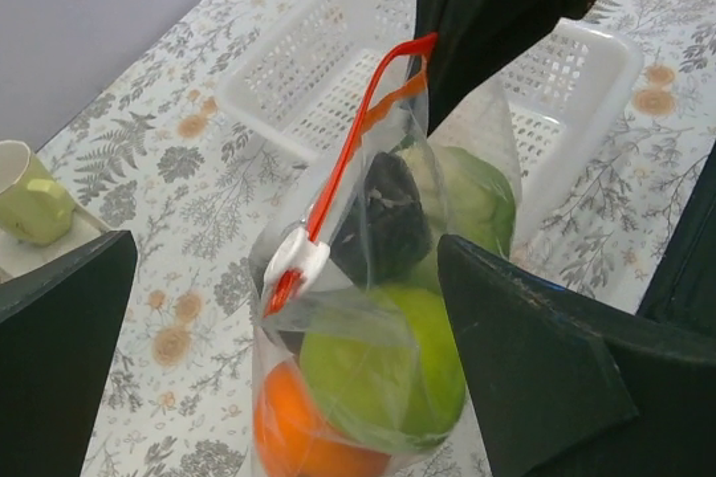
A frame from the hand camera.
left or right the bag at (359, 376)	Right.
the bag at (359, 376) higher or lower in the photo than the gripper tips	Lower.
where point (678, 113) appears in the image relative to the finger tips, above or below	Above.
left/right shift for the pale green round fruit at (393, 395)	Right 0.040 meters.
